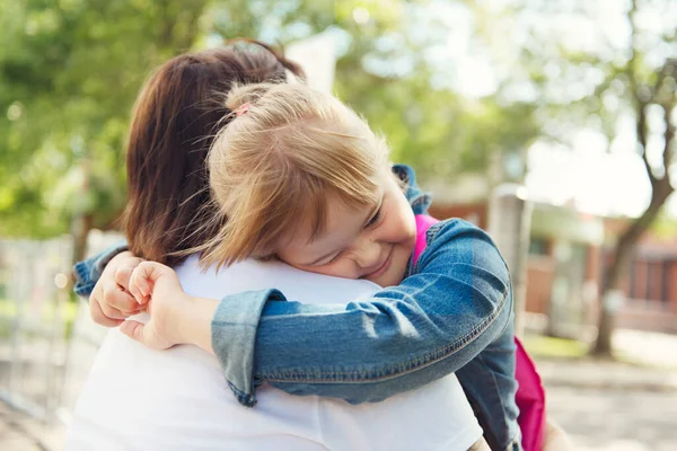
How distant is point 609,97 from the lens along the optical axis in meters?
13.4

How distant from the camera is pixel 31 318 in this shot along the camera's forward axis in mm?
5887

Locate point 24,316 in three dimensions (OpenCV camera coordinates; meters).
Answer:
(-2.62, 0.76, 5.91)

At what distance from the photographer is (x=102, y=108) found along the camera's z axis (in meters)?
11.4

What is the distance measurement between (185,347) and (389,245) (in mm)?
401

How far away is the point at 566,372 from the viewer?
1130 cm

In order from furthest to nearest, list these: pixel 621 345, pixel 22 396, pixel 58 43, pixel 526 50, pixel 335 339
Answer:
pixel 621 345
pixel 526 50
pixel 58 43
pixel 22 396
pixel 335 339

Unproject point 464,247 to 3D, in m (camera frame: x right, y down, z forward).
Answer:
(0.21, 0.04, 1.17)

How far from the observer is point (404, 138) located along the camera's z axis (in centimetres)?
1595

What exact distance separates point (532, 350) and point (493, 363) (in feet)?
43.7

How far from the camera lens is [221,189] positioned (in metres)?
1.23

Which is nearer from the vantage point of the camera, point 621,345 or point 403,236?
point 403,236

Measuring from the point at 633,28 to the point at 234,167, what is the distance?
1330 centimetres

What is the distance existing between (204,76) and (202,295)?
514 mm

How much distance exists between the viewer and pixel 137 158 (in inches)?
56.1

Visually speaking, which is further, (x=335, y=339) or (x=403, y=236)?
(x=403, y=236)

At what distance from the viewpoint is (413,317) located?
1039 mm

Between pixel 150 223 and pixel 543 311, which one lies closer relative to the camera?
pixel 150 223

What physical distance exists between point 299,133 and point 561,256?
1782 cm

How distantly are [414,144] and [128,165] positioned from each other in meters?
15.7

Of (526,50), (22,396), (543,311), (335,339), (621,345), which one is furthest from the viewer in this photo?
(543,311)

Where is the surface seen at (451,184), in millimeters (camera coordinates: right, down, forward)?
(3096, -1125, 19359)

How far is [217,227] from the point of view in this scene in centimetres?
130
